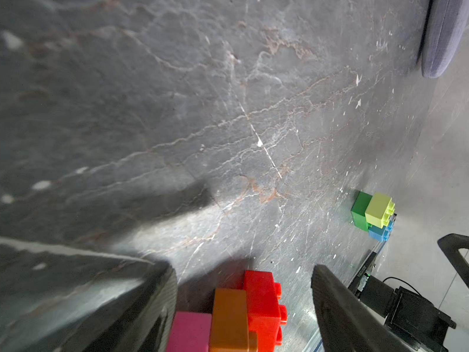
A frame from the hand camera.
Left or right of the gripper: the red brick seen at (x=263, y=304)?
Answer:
right
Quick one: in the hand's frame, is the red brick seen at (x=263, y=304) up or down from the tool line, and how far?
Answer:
down: 1.2 inches
